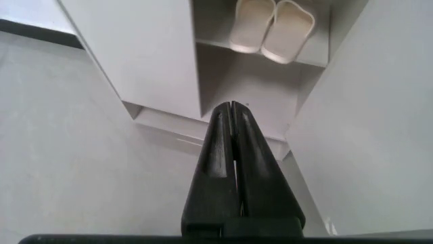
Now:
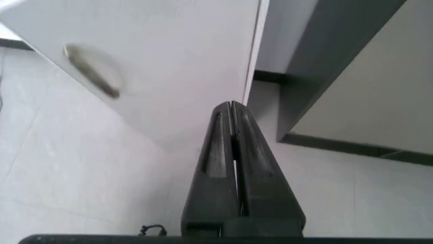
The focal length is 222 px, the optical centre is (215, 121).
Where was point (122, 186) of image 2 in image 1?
[122, 207]
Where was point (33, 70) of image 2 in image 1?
[42, 62]
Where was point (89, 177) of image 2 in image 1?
[81, 191]
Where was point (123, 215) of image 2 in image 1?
out of view
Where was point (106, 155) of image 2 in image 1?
[108, 165]
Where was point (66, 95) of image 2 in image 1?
[73, 92]
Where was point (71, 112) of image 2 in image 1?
[75, 110]
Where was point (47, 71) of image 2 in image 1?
[57, 65]
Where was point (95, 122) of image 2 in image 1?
[102, 124]
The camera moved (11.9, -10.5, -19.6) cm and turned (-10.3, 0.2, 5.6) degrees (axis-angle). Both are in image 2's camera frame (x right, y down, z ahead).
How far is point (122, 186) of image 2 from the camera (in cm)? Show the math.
Match in image 1: (122, 207)
Lens distortion: small
Without the rotation = (122, 207) rotated by (10.3, -0.2, -5.6) degrees = (133, 172)
Parallax in y = 172 - 186 = -14 px
Pixels from centre = 172 - 121 = 51 px
Depth = (focal length * move down - pixels from centre * move ahead) / parallax = (222 * (-10.5) - 51 * (-19.6)) / (-14) = (-2331 - (-999.6)) / (-14) = -1331.4 / (-14) = 95.1 cm
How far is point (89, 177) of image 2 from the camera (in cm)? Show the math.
Match in image 1: (81, 191)
Lens distortion: small
Without the rotation = (81, 191) rotated by (10.3, -0.2, -5.6) degrees = (91, 161)
Parallax in y = 161 - 177 = -16 px
Pixels from centre = 161 - 121 = 40 px
Depth = (focal length * move down - pixels from centre * move ahead) / parallax = (222 * (-10.5) - 40 * (-19.6)) / (-16) = (-2331 - (-784)) / (-16) = -1547 / (-16) = 96.7 cm
